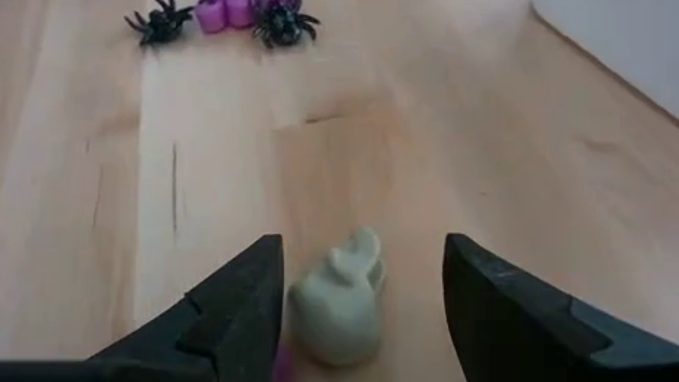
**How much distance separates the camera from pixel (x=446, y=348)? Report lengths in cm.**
Roughly 11.2 centimeters.

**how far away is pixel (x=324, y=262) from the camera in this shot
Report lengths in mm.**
Roughly 111 millimeters.

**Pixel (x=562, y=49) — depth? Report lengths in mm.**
Roughly 186 millimeters.

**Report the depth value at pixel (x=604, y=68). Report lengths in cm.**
Roughly 17.8 centimeters.

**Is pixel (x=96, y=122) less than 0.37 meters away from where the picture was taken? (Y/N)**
Y.

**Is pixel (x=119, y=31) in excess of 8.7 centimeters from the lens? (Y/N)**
Y.

